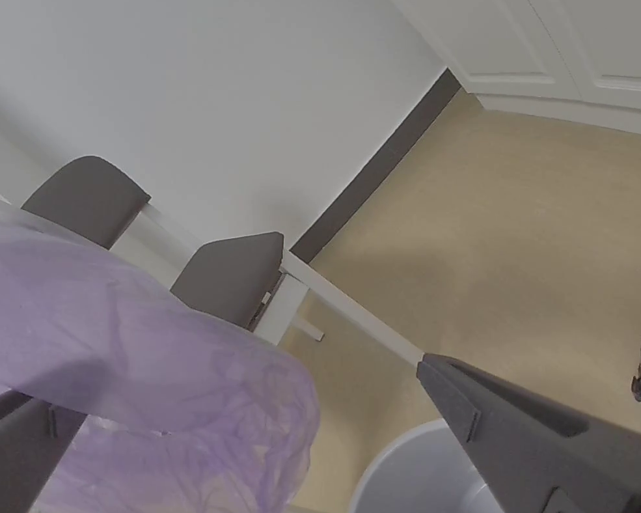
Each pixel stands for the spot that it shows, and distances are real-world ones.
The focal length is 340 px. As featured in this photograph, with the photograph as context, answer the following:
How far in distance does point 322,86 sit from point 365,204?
16.92 inches

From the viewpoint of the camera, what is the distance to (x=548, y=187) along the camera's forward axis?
0.666 metres

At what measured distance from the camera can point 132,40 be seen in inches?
29.72

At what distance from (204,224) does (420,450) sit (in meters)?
0.924

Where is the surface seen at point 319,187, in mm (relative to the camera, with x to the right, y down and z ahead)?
(1, -232, 1128)

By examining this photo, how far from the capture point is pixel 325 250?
1.204 m

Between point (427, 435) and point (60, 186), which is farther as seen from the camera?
point (60, 186)

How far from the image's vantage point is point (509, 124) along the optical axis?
83.9 centimetres

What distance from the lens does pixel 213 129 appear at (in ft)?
3.105

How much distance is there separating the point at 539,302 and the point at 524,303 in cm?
3.0

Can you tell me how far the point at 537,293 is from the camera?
0.581 metres

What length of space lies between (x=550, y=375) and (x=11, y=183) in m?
1.273

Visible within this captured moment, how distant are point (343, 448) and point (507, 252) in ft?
1.710

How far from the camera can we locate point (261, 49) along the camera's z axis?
0.876 m

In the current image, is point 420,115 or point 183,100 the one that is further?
point 420,115

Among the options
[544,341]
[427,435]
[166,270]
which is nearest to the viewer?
[427,435]

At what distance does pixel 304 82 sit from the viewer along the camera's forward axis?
95.8cm

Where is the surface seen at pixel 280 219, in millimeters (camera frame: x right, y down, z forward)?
(-134, -126, 1143)

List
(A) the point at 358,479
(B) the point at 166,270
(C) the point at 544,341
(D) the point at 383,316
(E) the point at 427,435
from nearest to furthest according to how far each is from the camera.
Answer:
(E) the point at 427,435 < (C) the point at 544,341 < (A) the point at 358,479 < (D) the point at 383,316 < (B) the point at 166,270

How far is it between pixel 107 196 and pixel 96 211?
0.038 m

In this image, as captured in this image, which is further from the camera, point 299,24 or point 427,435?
point 299,24

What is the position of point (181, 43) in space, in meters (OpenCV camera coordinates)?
(-0.394, -0.618, 0.805)

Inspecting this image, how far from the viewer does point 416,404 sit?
25.28 inches
